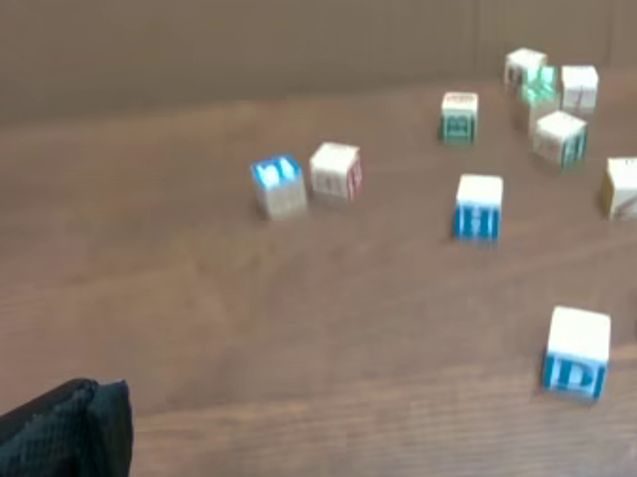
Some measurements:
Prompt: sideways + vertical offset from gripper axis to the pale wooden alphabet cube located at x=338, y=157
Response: Left by 5.4cm / down by 10.5cm.

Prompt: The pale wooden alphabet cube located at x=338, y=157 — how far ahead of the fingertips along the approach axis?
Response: Approx. 36.3cm.

